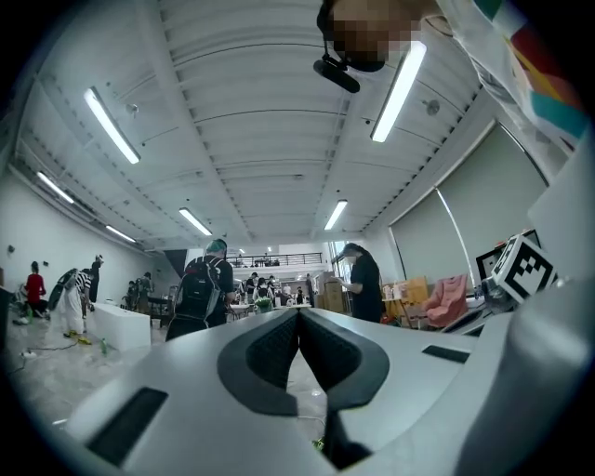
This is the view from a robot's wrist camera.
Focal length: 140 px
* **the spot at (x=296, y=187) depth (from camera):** 2.54 metres
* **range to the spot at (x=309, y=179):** 2.38 metres
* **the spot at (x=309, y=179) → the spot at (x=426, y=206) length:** 2.62 metres
